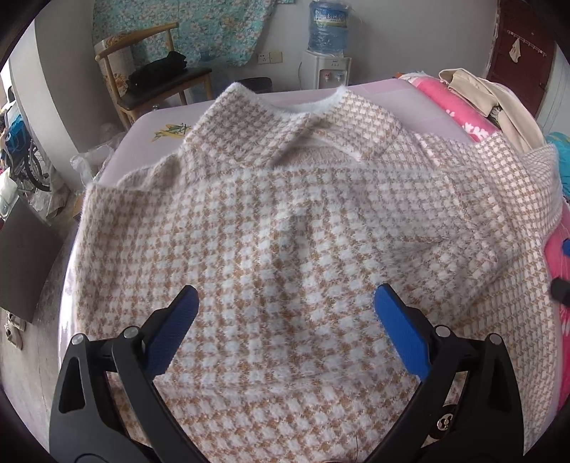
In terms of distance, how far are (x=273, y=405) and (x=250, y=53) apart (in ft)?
5.069

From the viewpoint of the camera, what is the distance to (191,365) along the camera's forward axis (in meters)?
0.102

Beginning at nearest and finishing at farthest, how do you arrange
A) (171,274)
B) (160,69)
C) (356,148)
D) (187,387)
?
(187,387) → (171,274) → (356,148) → (160,69)

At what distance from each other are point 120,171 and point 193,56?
1295 millimetres

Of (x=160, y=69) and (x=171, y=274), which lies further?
(x=160, y=69)

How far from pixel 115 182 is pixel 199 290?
207 millimetres

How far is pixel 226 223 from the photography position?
0.510ft

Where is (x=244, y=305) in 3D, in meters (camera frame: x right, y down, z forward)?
(-0.025, 0.047, 0.124)

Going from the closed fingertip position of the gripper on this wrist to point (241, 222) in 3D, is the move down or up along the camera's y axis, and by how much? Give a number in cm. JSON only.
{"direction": "up", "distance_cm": 3.8}

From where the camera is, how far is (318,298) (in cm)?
12.5

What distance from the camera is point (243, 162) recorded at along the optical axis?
198mm

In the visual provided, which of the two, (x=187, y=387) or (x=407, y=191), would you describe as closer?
(x=187, y=387)

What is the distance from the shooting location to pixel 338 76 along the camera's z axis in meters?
1.164

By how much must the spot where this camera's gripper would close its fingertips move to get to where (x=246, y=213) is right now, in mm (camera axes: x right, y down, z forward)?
(-29, -44, 28)

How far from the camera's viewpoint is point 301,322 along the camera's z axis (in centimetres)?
11.8

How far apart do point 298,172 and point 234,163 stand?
2.66 inches

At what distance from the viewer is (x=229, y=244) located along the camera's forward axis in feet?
0.482

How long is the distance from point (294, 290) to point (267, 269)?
2.1 centimetres

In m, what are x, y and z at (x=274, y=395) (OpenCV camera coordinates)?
(-0.007, 0.092, 0.093)

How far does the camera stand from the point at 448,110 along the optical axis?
0.956ft

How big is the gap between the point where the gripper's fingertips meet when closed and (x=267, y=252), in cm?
2.3

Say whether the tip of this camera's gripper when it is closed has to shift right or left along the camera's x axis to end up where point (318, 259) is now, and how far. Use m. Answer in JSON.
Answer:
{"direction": "right", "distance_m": 0.020}

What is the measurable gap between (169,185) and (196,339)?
0.462 ft

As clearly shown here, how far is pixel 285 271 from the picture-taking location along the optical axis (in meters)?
0.134

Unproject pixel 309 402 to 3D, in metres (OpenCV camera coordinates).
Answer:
(0.013, 0.095, 0.090)

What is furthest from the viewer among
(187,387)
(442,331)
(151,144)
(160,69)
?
(160,69)

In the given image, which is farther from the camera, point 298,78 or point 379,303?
point 298,78
